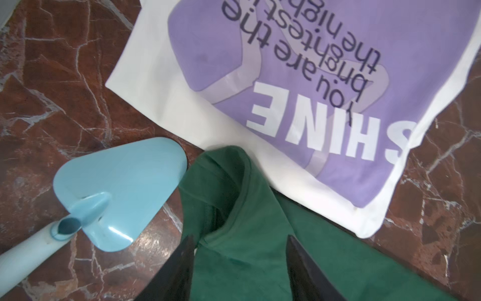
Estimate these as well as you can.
viewer distance to the pale blue trowel at pixel 114,186: 13cm
in-plane offset from the gripper's centerline to the pale blue trowel at pixel 114,186: left by 9cm and up by 1cm
